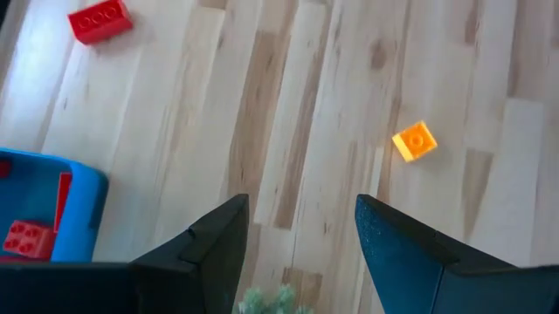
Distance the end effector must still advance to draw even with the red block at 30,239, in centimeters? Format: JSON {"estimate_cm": 15.6}
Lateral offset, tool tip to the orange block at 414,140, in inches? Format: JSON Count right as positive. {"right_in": 5.4}
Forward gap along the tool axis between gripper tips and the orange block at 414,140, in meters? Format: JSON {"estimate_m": 0.207}
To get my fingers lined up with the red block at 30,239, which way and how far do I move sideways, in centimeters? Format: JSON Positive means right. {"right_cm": -28.1}
